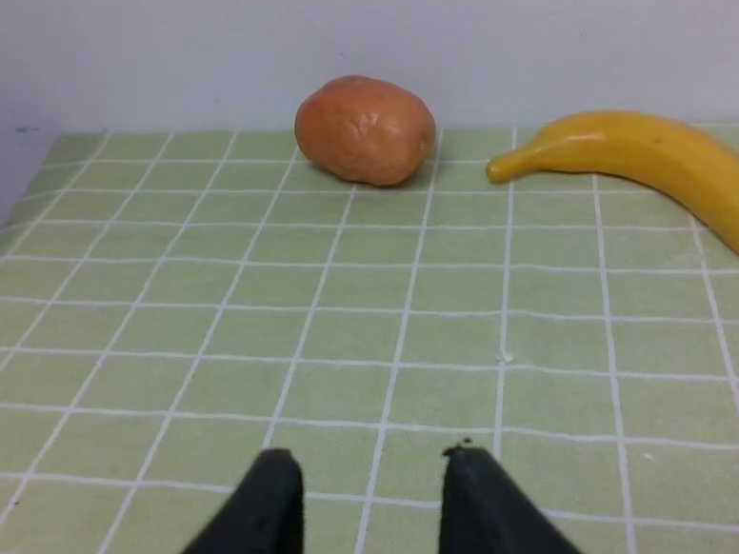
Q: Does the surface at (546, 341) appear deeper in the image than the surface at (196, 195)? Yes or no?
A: no
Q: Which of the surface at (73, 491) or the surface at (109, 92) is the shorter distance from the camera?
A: the surface at (73, 491)
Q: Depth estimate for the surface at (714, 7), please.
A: 0.503 m
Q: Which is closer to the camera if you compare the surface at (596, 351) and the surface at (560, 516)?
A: the surface at (560, 516)
